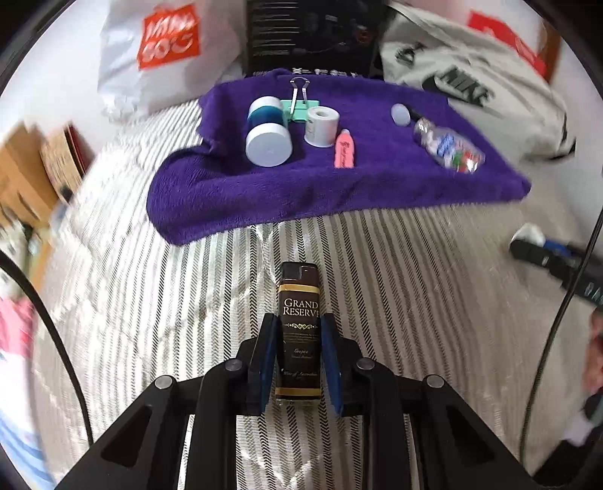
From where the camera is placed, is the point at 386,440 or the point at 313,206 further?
the point at 313,206

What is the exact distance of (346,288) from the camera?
0.453ft

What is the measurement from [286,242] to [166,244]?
0.287ft

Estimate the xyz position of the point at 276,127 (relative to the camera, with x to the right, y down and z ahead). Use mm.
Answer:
(-17, -101, 153)

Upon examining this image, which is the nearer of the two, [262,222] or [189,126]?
[262,222]

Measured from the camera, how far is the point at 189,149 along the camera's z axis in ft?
0.43

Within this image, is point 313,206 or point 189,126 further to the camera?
point 189,126

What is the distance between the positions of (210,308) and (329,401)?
0.09 metres

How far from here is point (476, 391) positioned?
0.10 meters

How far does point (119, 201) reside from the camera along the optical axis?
170 mm

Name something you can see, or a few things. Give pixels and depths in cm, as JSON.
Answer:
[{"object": "dark lighter", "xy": [300, 290], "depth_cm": 12.7}, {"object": "striped bedcover", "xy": [396, 264], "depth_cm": 14.7}]

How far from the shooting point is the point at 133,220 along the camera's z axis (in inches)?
6.26

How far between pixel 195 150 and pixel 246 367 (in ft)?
0.44

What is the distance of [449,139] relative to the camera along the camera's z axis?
0.17 metres

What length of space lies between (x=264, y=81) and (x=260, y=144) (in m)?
0.14

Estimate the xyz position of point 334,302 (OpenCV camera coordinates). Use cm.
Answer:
(2.1, 2.4, 13.4)

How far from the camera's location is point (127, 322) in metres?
0.12

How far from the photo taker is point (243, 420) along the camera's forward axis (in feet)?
0.33
